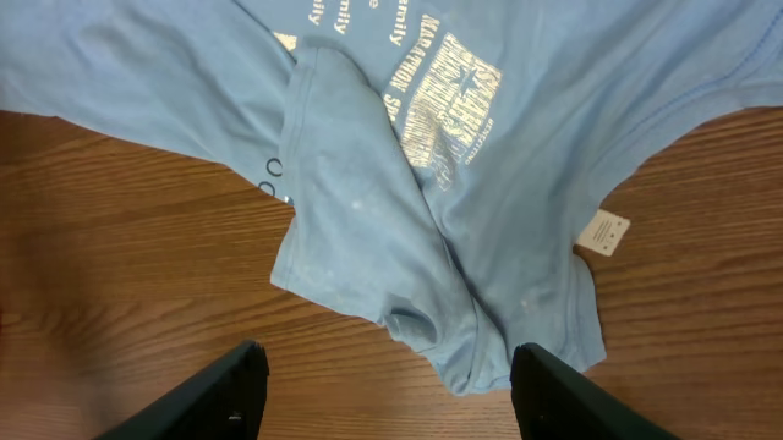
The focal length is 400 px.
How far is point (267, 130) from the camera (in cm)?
30.5
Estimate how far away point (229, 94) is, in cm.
30.8
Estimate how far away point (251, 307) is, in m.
0.353
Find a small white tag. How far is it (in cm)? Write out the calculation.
Location: (606, 230)
Edges: (592, 250), (615, 215)
Apparent size = √((615 − 592)² + (250 − 215)²) = 42 px
Actual size ≈ 2.6 cm
Distance from the camera = focal length × actual size / apparent size = 400 × 2.6 / 42 = 24.8 cm
